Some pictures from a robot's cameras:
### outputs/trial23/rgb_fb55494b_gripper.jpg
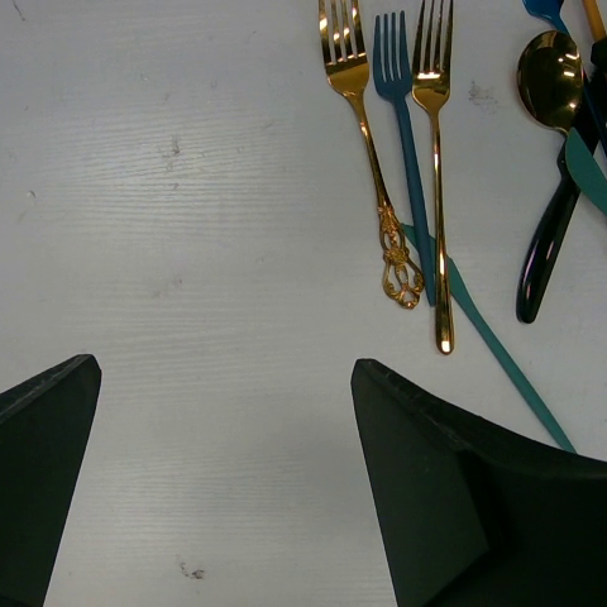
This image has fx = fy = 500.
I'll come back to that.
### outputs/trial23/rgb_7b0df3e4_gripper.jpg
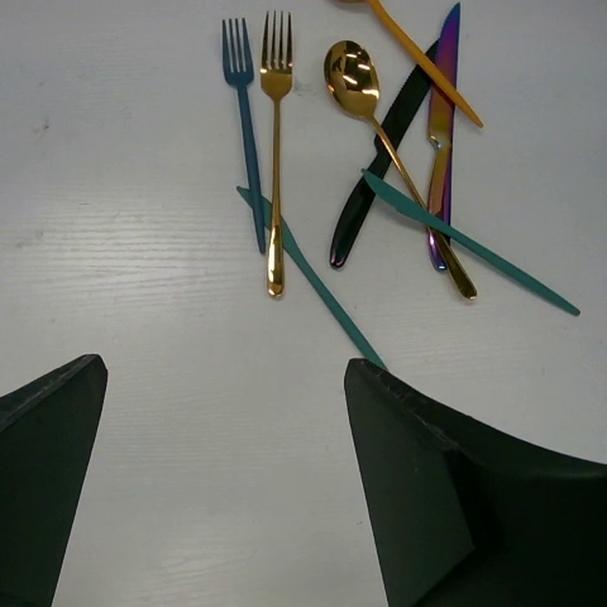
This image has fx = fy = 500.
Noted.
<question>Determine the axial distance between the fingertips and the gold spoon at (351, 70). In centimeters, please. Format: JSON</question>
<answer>{"answer_cm": 27.8}</answer>
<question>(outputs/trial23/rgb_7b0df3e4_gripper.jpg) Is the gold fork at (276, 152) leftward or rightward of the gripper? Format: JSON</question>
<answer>{"answer": "right"}</answer>
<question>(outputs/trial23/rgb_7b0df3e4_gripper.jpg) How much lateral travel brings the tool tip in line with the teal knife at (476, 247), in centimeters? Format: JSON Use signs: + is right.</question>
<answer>{"right_cm": 17.1}</answer>
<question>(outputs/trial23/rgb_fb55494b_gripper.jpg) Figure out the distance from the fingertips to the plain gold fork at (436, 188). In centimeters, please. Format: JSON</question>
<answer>{"answer_cm": 22.2}</answer>
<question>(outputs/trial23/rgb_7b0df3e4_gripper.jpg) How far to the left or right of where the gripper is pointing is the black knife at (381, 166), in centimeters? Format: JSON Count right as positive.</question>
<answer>{"right_cm": 10.6}</answer>
